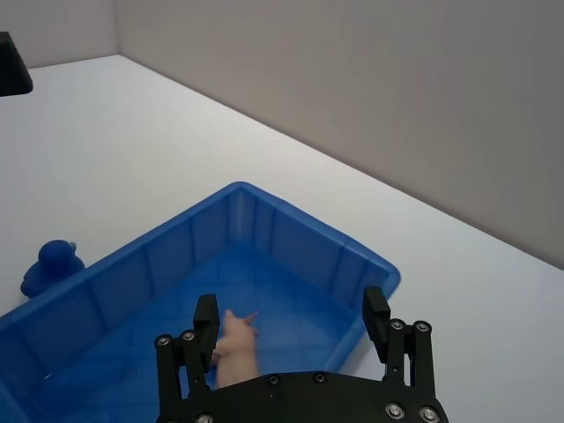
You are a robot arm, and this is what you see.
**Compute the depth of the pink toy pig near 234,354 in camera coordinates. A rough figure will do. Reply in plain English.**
The distance from the camera to the pink toy pig near 234,354 is 250 millimetres.

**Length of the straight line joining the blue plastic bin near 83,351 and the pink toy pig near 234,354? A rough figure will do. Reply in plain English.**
Measured in 3D, the distance from the blue plastic bin near 83,351 to the pink toy pig near 234,354 is 119 millimetres.

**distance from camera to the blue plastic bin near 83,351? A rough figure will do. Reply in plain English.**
From the lens, the blue plastic bin near 83,351 is about 264 millimetres away.

